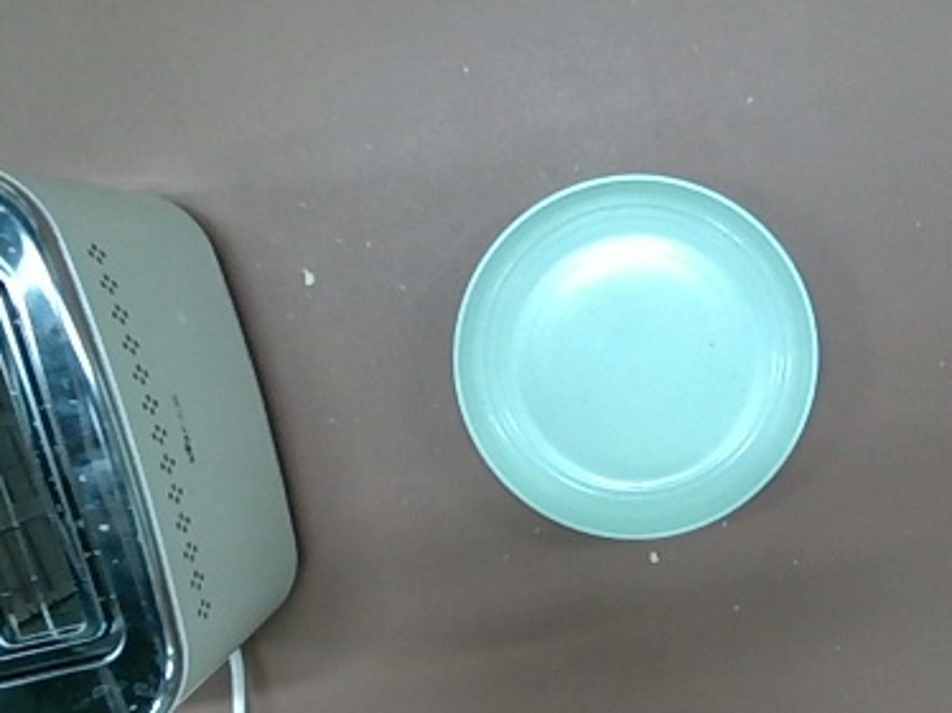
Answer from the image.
| the mint-green plate width estimate (mm) | 197 |
| closest to lens, the toaster or the mint-green plate | toaster |
